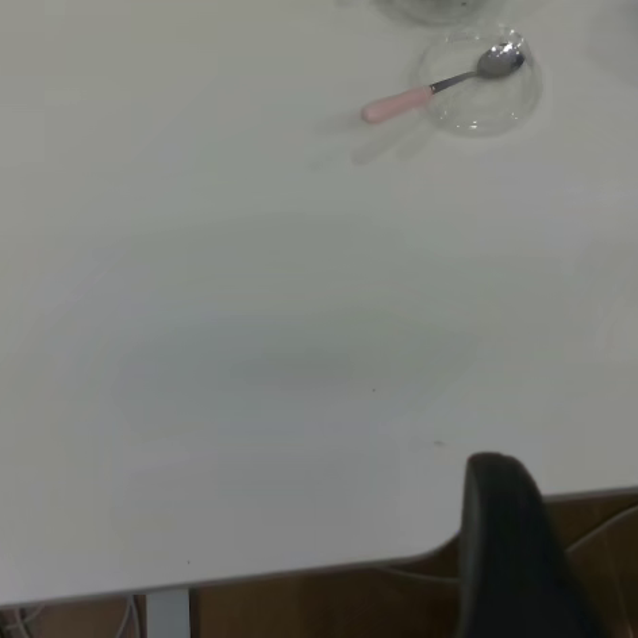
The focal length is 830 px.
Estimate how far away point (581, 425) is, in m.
0.48
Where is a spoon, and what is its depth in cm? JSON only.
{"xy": [503, 57], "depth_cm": 58.3}
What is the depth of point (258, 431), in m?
0.49
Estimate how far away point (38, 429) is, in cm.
49.3
